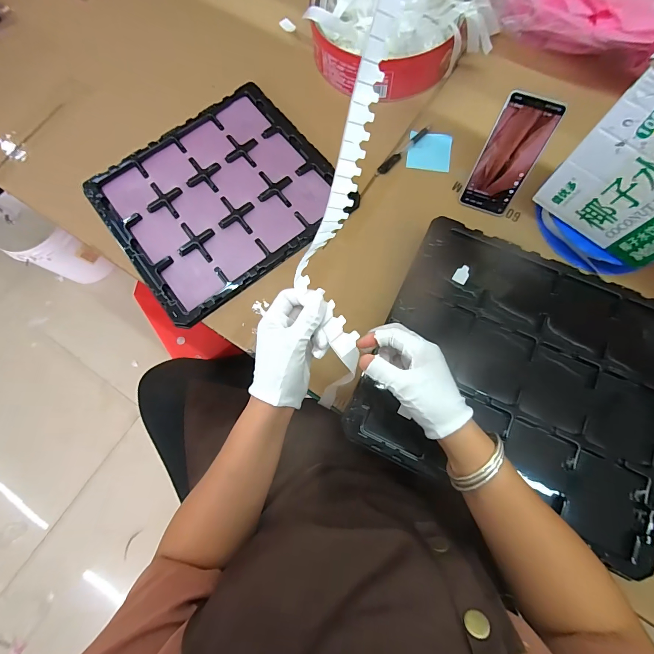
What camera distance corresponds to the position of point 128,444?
1.249 meters

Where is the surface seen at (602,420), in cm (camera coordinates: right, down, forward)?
(34.2, 11.6, 41.5)

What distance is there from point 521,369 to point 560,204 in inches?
10.42

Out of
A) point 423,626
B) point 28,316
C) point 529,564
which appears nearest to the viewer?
point 423,626

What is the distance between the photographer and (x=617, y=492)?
0.394 meters

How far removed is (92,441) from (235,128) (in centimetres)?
136.7

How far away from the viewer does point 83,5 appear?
0.700m

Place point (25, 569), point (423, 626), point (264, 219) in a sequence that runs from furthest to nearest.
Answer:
point (25, 569), point (264, 219), point (423, 626)

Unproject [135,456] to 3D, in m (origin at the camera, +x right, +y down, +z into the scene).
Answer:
(-0.720, 0.487, 1.258)

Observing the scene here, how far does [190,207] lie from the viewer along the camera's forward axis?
58.9 cm

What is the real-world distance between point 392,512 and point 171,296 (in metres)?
0.451

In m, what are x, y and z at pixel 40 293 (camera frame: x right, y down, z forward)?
(-1.146, -0.136, 1.341)

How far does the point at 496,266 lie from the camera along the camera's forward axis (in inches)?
18.74

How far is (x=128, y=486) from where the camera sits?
48.65 inches

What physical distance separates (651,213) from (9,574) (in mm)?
1842

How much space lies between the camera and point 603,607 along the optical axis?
0.284 meters

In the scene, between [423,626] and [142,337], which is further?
[142,337]

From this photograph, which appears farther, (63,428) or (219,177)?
(63,428)

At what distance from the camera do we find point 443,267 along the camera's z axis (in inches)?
18.62

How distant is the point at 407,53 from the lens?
56.6 centimetres

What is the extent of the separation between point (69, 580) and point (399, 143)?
1.603 meters

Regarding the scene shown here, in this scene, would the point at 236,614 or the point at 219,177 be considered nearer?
the point at 236,614

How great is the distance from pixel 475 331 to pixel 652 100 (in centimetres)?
29.5
